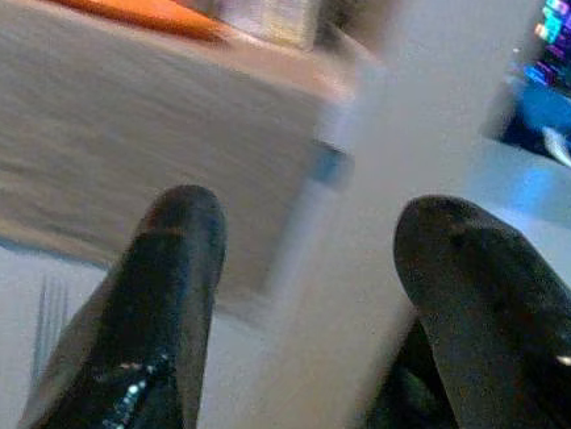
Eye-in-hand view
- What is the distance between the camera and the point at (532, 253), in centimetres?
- 7.7cm
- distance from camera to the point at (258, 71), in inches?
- 15.2in
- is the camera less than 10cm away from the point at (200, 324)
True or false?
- True
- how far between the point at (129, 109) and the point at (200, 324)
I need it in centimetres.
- 34.8cm
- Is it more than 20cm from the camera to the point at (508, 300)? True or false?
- False
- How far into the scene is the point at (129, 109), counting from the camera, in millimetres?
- 395mm
